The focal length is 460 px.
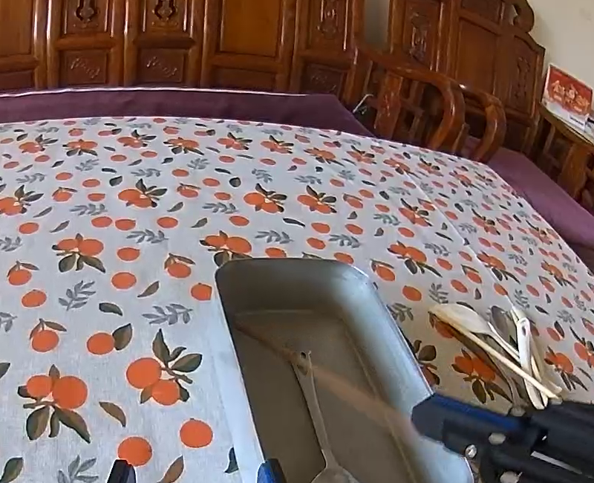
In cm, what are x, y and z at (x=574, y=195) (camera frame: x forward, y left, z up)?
(141.2, -98.9, 22.8)

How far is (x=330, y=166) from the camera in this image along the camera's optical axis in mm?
656

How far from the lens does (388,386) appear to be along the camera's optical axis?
0.312 m

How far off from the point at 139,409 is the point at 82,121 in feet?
1.741

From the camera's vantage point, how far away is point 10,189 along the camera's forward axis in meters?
0.446

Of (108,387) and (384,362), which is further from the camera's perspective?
(384,362)

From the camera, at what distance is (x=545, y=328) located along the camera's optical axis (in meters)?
0.470

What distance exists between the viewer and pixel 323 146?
0.721 meters

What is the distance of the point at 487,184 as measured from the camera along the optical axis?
2.668ft

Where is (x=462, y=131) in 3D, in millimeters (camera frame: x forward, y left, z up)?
(1035, -400, 280)

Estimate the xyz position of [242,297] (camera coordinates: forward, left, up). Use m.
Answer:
(0.343, 0.041, -0.043)

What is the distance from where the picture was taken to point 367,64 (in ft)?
4.280

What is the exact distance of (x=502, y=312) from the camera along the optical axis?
18.38 inches

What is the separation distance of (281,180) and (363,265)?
172mm

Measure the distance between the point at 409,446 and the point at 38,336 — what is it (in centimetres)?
27.9

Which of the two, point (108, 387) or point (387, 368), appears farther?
point (387, 368)

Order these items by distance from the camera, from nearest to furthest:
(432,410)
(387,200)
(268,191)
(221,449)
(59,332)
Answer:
(432,410) → (221,449) → (59,332) → (268,191) → (387,200)

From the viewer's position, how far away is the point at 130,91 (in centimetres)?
113.7

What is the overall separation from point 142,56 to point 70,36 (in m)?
0.220

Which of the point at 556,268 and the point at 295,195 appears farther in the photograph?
the point at 556,268

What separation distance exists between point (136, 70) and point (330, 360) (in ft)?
3.770

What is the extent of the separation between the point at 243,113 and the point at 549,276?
31.31 inches

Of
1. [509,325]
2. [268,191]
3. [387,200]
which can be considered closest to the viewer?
[509,325]
